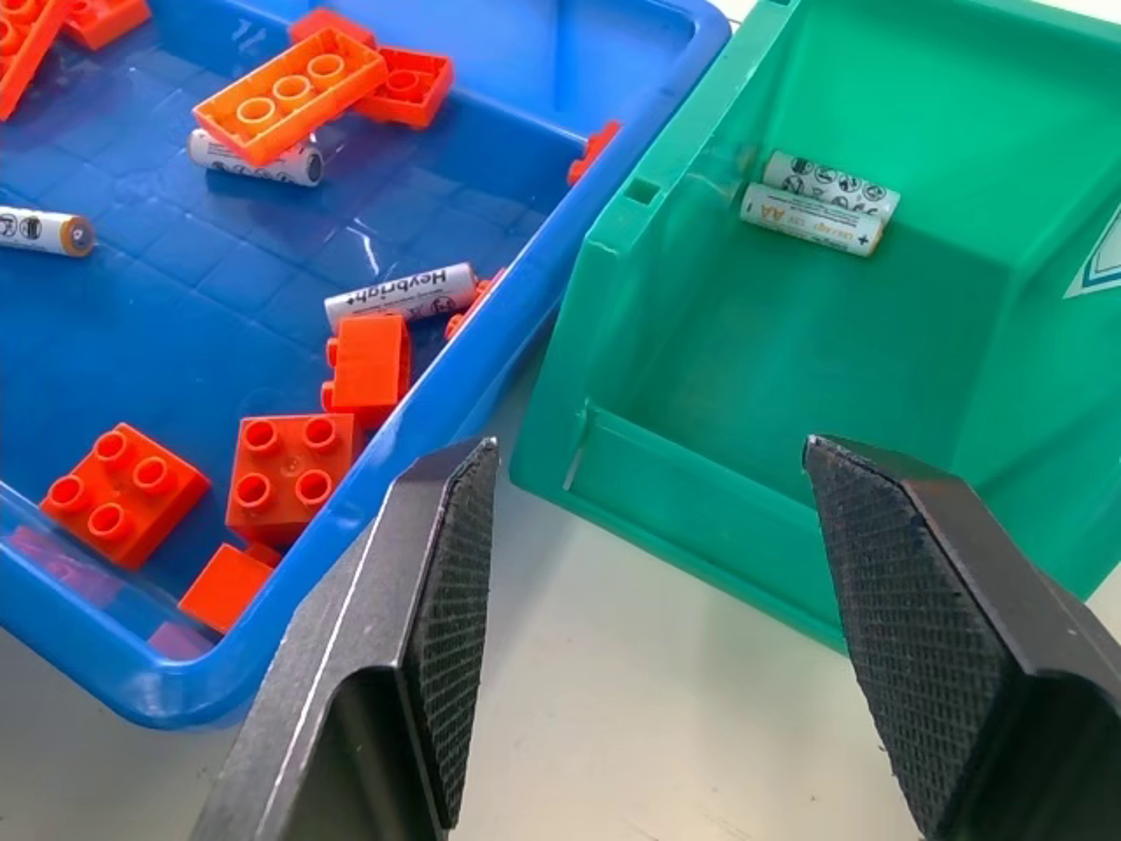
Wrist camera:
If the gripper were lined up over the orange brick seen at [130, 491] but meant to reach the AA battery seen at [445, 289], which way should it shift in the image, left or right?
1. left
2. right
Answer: 2
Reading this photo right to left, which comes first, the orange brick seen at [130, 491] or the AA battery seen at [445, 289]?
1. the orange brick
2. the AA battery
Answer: 2
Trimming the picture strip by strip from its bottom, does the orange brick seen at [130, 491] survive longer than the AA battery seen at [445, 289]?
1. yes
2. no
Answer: 2
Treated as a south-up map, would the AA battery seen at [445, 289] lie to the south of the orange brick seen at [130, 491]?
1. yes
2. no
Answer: 1
